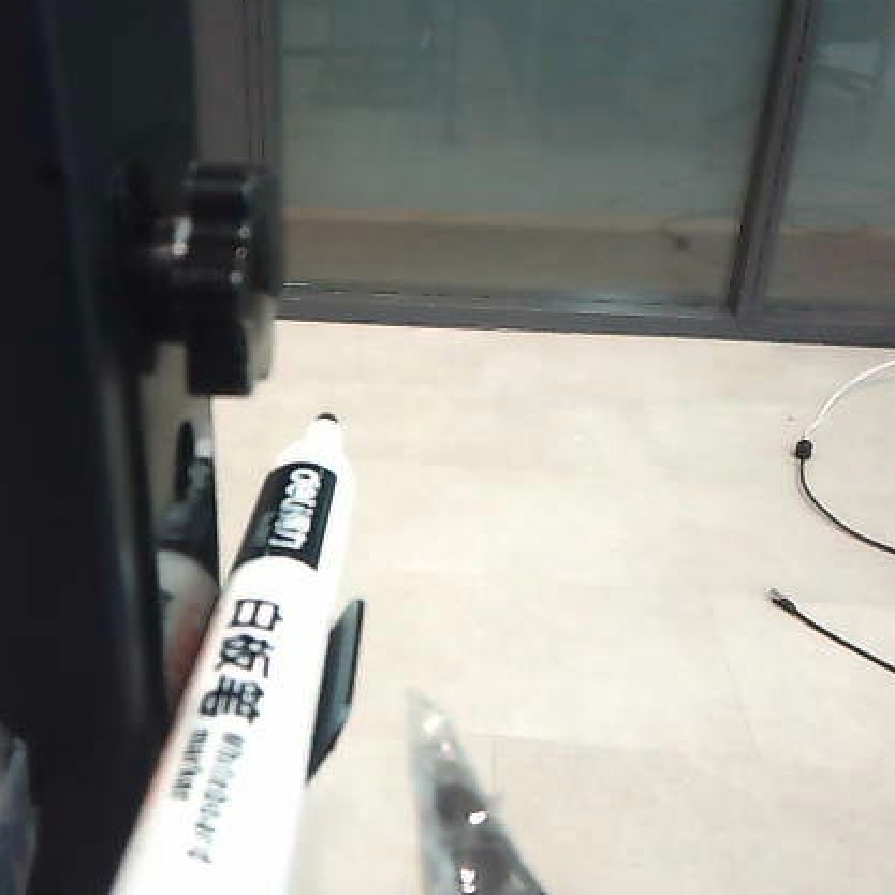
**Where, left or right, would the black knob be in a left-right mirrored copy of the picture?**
right

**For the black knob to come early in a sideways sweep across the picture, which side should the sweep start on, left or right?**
left

